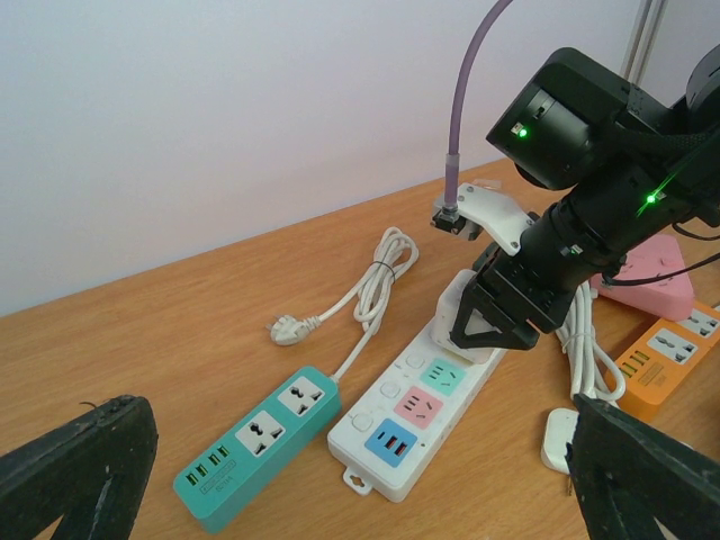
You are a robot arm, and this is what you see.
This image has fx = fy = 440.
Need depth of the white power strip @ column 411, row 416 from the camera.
About 38.7 cm
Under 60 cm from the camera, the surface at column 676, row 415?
Yes
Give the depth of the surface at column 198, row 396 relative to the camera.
About 45.8 cm
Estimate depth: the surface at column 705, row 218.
About 25.6 cm
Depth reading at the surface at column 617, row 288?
About 47.2 cm
